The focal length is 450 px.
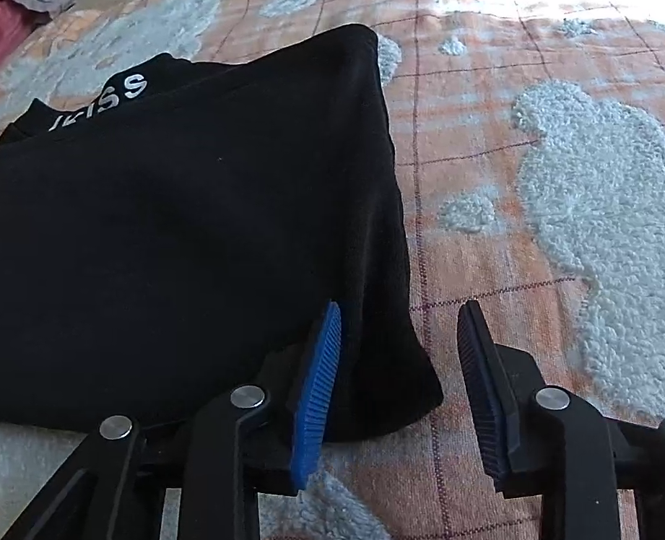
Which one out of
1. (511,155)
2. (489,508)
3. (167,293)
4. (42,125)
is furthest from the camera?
(42,125)

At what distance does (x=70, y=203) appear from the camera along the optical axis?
0.194 metres

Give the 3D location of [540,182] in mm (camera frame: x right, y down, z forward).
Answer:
(87, -36, 170)

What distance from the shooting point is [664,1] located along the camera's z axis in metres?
0.246

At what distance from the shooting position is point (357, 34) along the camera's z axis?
8.55 inches

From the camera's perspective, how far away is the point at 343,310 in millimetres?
139

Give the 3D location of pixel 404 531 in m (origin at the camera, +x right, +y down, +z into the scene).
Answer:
(0.018, 0.078, 0.114)

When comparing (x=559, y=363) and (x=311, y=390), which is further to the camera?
(x=559, y=363)

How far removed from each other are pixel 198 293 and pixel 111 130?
137 millimetres

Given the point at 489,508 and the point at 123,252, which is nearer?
the point at 489,508

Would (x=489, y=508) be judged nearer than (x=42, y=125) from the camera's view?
Yes

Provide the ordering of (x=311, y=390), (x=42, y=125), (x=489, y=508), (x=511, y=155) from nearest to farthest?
(x=311, y=390) < (x=489, y=508) < (x=511, y=155) < (x=42, y=125)

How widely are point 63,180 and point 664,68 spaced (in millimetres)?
361

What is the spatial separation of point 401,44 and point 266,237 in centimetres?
18.2

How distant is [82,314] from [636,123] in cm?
27.3

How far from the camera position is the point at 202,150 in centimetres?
19.5

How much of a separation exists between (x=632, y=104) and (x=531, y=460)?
0.213 m

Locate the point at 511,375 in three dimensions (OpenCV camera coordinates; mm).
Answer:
(35, 22, 83)

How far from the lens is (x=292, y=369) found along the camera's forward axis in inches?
3.63

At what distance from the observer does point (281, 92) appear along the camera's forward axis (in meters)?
0.207

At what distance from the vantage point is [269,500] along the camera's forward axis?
0.423 feet

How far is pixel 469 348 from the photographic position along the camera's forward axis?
0.098m

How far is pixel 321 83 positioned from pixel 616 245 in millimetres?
154
